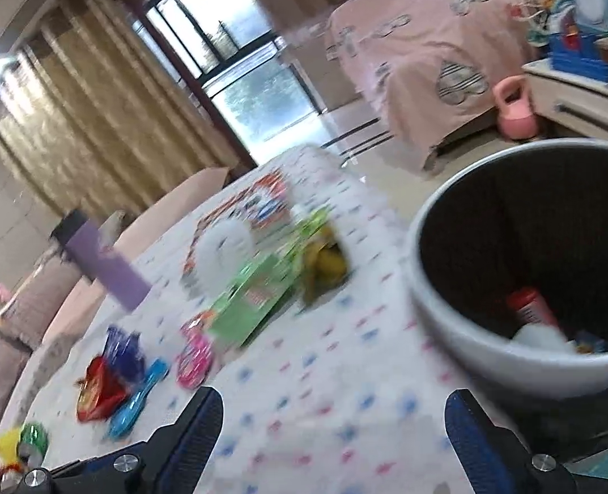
The camera sees the bin at x=568, y=363 at a depth of 98 millimetres.
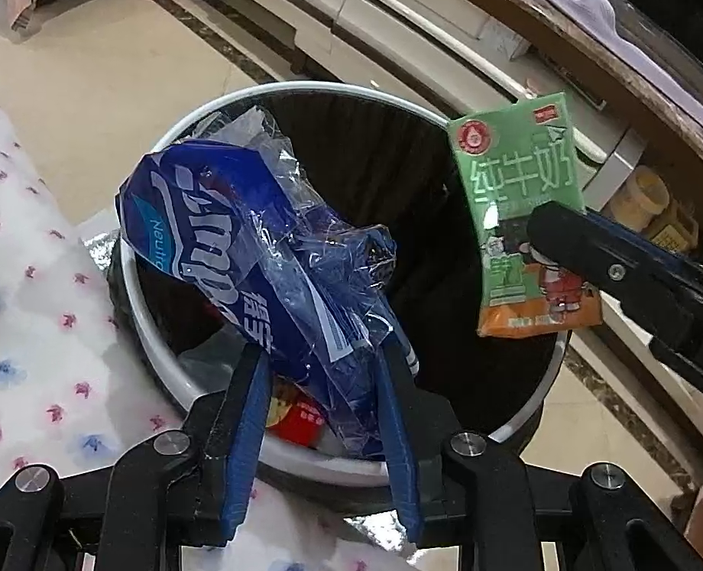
The camera sees the crumpled blue plastic wrapper at x=257, y=248 at a depth of 102 millimetres.
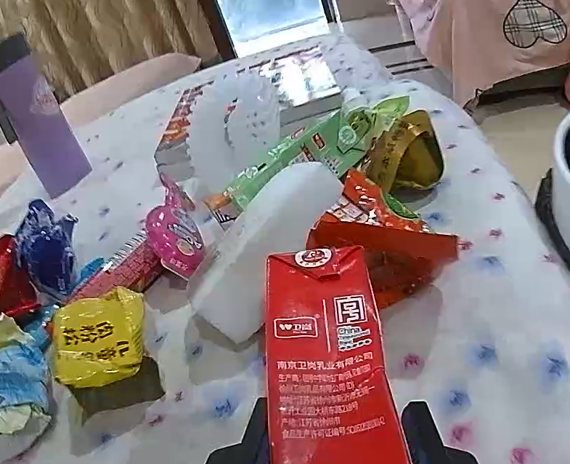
The camera sees the red milk carton at x=332, y=380 at a depth of 101 millimetres.
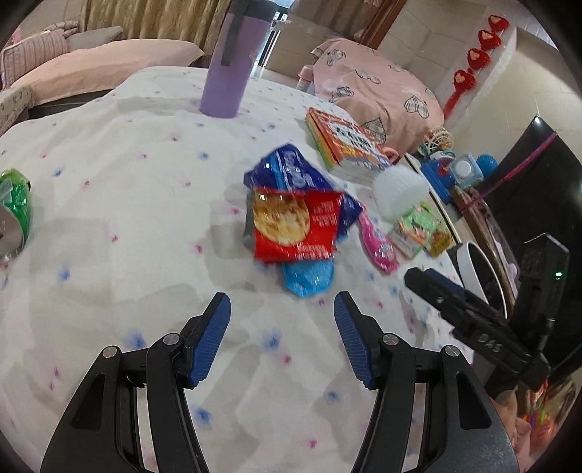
The camera sees the red snack wrapper at x=291, y=229 at a depth of 155 millimetres.
